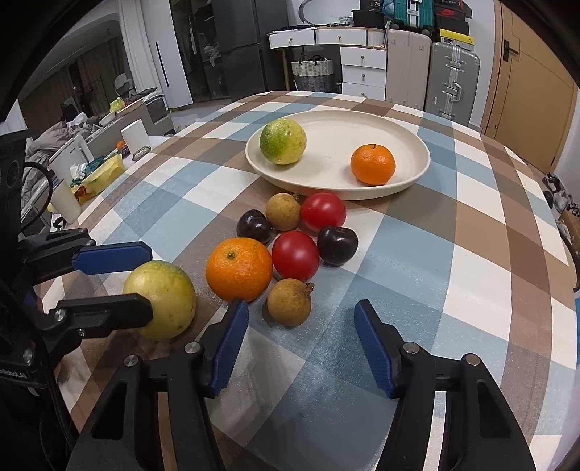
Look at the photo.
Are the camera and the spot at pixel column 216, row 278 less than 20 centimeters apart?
Yes.
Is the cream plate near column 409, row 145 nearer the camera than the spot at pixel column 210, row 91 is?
Yes.
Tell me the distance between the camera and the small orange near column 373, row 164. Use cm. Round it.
Roughly 18 centimeters.
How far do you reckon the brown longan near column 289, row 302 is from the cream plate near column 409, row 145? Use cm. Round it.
Roughly 24 centimeters.
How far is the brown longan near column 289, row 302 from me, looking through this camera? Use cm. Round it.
Roughly 12 centimeters.
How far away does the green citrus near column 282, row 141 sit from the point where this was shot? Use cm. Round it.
Roughly 20 centimeters.
